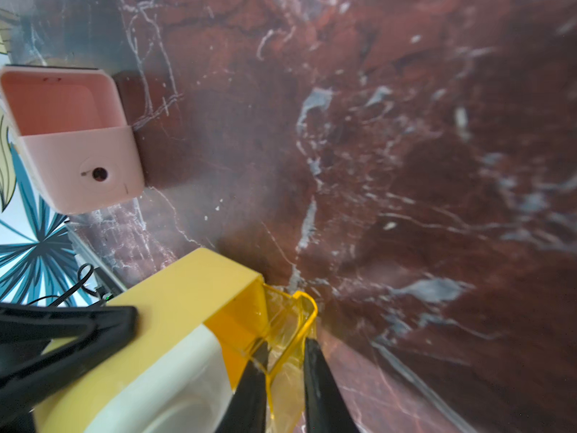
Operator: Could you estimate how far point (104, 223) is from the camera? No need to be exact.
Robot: 30 cm
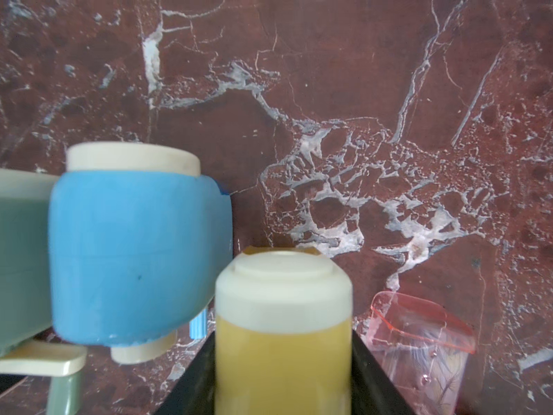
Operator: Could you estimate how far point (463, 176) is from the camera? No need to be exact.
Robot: 16 cm
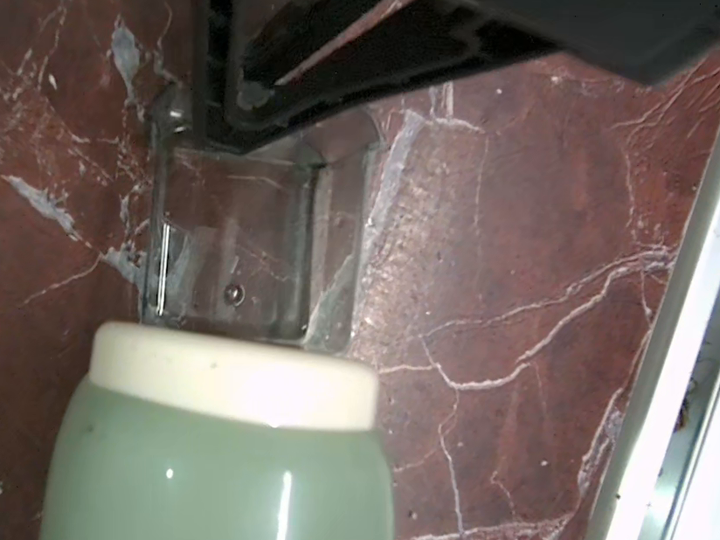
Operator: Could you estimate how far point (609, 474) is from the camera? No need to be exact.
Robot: 20 cm
